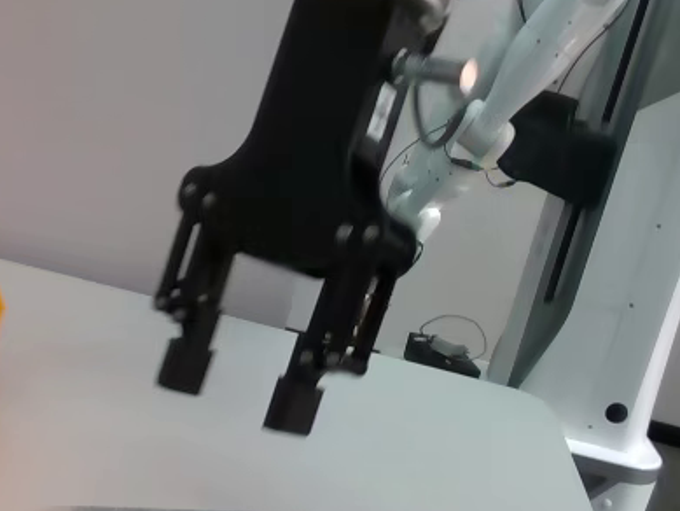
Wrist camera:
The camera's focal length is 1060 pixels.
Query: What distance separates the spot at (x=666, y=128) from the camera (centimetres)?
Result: 194.3 cm.
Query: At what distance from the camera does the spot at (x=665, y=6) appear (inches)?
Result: 75.6 in from the camera.
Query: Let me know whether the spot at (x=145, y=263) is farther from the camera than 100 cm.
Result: No.
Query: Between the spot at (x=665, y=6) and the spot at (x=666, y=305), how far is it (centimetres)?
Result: Somewhere around 54.2 cm.
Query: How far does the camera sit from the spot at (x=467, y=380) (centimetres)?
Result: About 78.0 cm.
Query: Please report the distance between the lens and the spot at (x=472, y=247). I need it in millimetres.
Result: The camera is 2729 mm from the spot at (x=472, y=247).
